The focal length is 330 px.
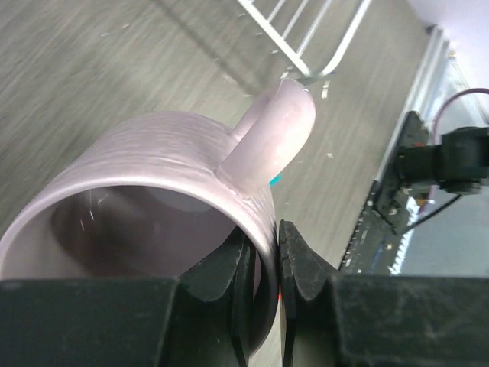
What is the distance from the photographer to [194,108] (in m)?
0.339

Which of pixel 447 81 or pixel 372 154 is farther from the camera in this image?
pixel 447 81

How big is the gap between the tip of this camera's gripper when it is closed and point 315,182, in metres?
0.290

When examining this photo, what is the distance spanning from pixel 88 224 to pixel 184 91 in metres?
0.199

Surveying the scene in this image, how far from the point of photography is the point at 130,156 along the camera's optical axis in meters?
0.108

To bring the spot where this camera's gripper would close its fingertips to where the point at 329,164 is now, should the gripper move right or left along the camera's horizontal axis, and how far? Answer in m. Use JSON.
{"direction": "right", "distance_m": 0.106}

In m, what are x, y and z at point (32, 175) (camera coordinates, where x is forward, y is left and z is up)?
(0.265, 0.162, 0.006)

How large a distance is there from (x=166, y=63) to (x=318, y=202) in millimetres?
246

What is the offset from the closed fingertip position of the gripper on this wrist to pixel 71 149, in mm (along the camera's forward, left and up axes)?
(131, 150, 47)

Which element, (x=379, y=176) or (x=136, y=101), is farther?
(x=379, y=176)

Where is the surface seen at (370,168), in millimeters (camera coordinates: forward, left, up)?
(489, -192, 24)

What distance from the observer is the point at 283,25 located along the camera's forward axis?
1.329 ft

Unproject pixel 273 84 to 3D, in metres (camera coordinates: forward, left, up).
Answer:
(0.393, -0.035, 0.118)

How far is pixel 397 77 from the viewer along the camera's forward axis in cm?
53.7

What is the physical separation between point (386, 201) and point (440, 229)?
0.646 ft

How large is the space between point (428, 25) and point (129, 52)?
23.00 inches

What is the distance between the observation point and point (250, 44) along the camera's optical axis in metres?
0.377

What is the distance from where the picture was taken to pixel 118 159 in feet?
0.349

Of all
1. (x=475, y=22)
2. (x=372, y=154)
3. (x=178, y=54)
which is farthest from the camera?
(x=475, y=22)

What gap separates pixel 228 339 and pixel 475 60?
79.9 cm

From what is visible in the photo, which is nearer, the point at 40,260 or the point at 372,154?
the point at 40,260

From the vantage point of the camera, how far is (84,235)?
163 millimetres

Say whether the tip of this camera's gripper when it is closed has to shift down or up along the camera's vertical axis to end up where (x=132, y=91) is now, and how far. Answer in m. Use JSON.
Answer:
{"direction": "up", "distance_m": 0.102}

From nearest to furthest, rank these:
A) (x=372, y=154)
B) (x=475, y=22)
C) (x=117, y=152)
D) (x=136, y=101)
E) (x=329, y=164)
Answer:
1. (x=117, y=152)
2. (x=136, y=101)
3. (x=329, y=164)
4. (x=372, y=154)
5. (x=475, y=22)

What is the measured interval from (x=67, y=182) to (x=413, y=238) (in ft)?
1.871

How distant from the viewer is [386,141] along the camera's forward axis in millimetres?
516

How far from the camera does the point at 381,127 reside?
50.8cm
